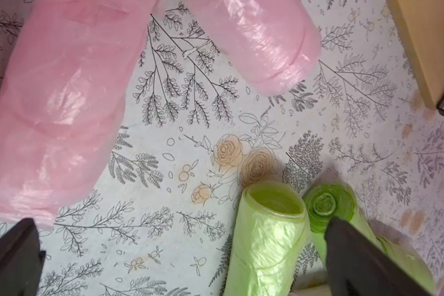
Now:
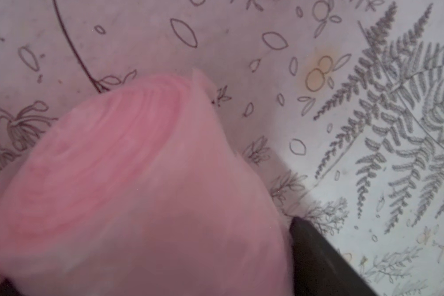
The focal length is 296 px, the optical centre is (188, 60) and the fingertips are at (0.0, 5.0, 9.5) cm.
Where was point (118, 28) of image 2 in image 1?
out of view
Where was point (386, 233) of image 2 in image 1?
[328, 10]
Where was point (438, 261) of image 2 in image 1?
[367, 39]
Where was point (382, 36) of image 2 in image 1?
out of view
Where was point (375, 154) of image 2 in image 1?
out of view
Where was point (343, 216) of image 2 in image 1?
out of view
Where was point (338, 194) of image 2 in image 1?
out of view
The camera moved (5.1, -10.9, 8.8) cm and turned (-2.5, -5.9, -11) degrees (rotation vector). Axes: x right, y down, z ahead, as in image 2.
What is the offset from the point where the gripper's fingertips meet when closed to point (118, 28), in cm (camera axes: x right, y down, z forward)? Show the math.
Match in image 1: out of view, so can't triangulate
Depth: about 8.0 cm
Right of the camera = (x - centre x) * depth / focal length = (118 - 188) * 8.0 / 296 = -1.9 cm
Down from the camera = (y - centre y) * depth / focal length = (28 - 60) * 8.0 / 296 = -0.9 cm
From the fingertips = (right, down, depth) - fingertips = (-1.9, -0.9, 8.0) - (0.0, 5.0, 9.5) = (-1.9, -5.9, -1.5) cm
Between the fingers? no
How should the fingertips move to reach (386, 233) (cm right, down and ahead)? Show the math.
Match in image 1: (328, 10)
Lens distortion: small
Corrected for the turn = (328, 10) rotated by (2.5, 5.9, 11) degrees = (377, 26)
Disparity in y = 26 - 233 = -207 px
Pixels from centre = 26 - 60 = -34 px
Depth = (focal length * move down - pixels from centre * move ahead) / disparity = (296 * (-10.9) - (-34) * 8.8) / (-207) = (-3226.4 - (-299.2)) / (-207) = -2927.2 / (-207) = 14.1 cm
Right of the camera: about 9.5 cm
Down from the camera: about 7.6 cm
From the fingertips = (right, down, depth) - fingertips = (9.5, 7.6, 14.1) - (0.0, 5.0, 9.5) = (9.5, 2.6, 4.6) cm
Between the fingers? no
